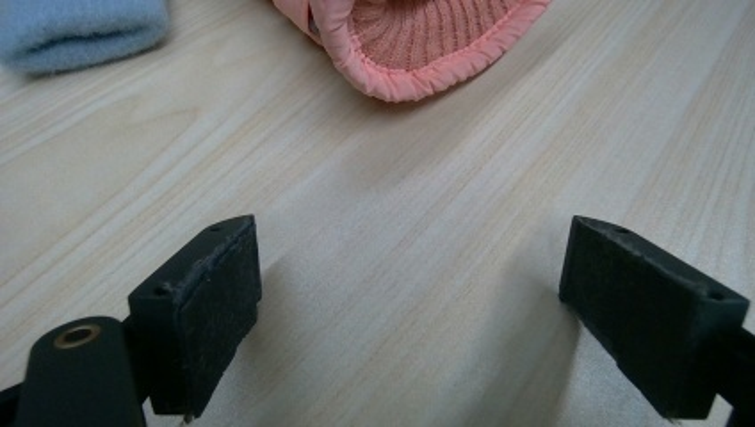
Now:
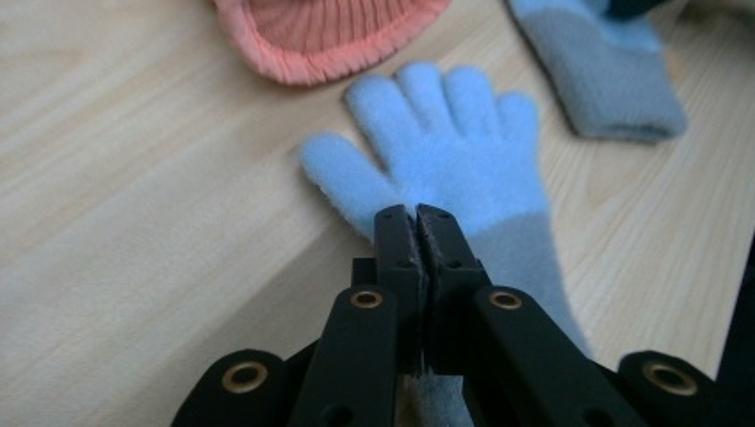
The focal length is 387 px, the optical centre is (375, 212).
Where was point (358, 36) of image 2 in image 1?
[462, 43]
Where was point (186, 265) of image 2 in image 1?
[310, 306]
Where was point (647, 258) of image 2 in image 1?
out of view
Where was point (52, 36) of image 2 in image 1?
[176, 98]
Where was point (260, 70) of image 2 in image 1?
[368, 90]
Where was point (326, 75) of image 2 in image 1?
[434, 87]
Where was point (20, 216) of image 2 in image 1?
[155, 266]
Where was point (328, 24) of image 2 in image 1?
[431, 33]
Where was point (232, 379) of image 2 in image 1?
on the gripper
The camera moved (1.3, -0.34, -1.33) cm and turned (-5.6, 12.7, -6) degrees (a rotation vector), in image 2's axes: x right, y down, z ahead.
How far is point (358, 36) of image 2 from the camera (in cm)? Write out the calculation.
Match in image 1: (462, 43)
Lens distortion: small
With the camera's turn undone = (462, 43) rotated by (5.6, -12.7, 6) degrees = (396, 8)
Parallax in x = 396 − 358 = 38 px
Pixels from centre = 396 − 375 = 21 px
Depth = (focal length × move right − pixels from centre × move ahead) ÷ parallax = (387 × 1.3 − 21 × (-1.33)) ÷ 38 = (503.1 − (-27.93)) ÷ 38 = 531.03 ÷ 38 = 14.0 cm
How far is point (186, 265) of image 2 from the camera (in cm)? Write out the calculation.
Match in image 1: (310, 306)
Lens distortion: small
With the camera's turn undone = (310, 306) rotated by (5.6, -12.7, 6) degrees = (211, 259)
Parallax in x = 211 − 186 = 25 px
Pixels from centre = 211 − 375 = -164 px
Depth = (focal length × move right − pixels from centre × move ahead) ÷ parallax = (387 × 1.3 − (-164) × (-1.33)) ÷ 25 = (503.1 − 218.12) ÷ 25 = 284.98 ÷ 25 = 11.4 cm
